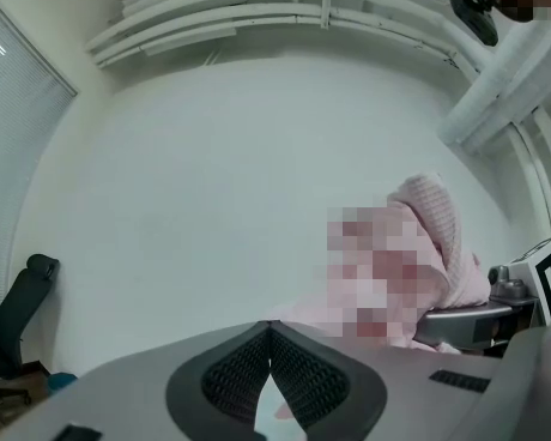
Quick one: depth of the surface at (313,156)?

around 0.814 m

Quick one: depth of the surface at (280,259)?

around 0.683 m

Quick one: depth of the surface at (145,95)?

around 1.101 m

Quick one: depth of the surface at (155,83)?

around 1.144 m

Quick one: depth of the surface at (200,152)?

around 0.859 m

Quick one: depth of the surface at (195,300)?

around 0.650 m

